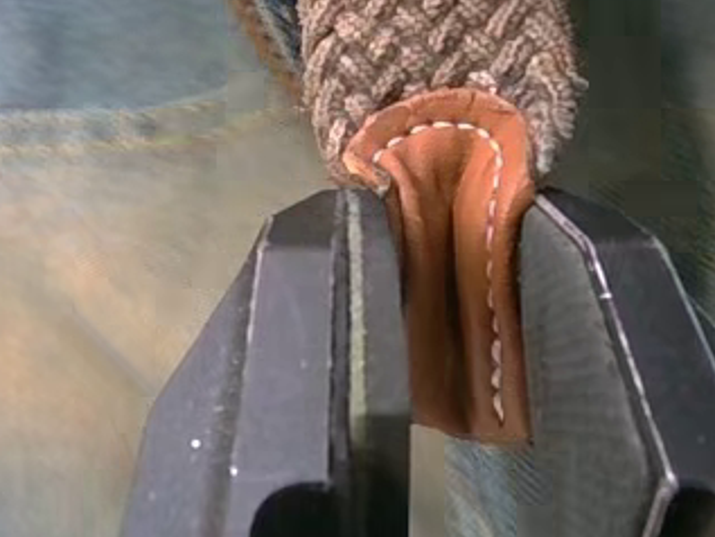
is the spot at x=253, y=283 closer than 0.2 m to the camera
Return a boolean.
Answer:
True
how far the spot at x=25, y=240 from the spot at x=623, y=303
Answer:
0.178 m
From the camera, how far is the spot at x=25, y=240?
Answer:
0.216 m
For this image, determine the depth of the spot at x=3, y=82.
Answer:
0.224 m
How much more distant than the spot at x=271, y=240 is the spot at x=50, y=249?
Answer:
0.137 m
